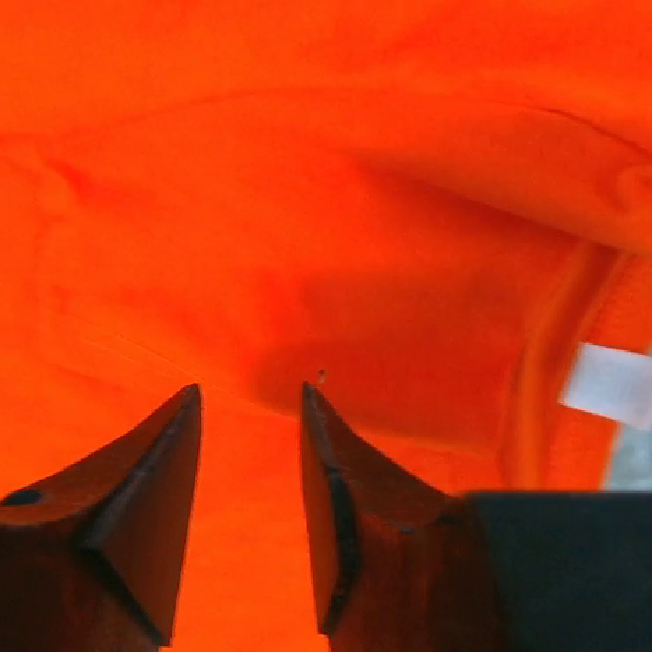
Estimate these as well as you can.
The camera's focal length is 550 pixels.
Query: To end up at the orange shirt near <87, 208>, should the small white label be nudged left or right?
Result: left
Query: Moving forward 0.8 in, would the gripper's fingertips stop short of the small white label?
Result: Yes
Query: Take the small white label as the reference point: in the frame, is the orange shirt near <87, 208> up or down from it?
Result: up
